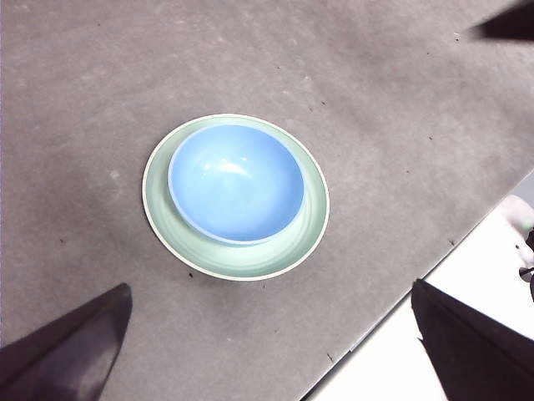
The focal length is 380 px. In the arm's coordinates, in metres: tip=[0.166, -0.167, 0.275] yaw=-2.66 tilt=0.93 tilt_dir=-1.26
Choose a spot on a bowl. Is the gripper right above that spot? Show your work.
Bowl: pixel (236, 180)
Where the gripper would land: (212, 385)
Gap right in the image ≈ 0.009 m
Gap up in the image ≈ 0.211 m
Image right, in the arm's axes = (cos(yaw), sin(yaw)) = (cos(-2.66), sin(-2.66)) = (-0.886, -0.463)
Image up, in the arm's axes = (-sin(yaw), cos(yaw)) = (0.463, -0.886)
Move = gap right × image right + gap up × image up = 0.009 × (-0.886, -0.463) + 0.211 × (0.463, -0.886) = (0.090, -0.191) m
Goal = tip + move = (0.166, -0.167) + (0.090, -0.191) = (0.256, -0.358) m
Distance to move = √(0.090² + (-0.191)²) = 0.211 m
Lined up (within 0.02 m)? 0.211 ≥ 0.02, so no
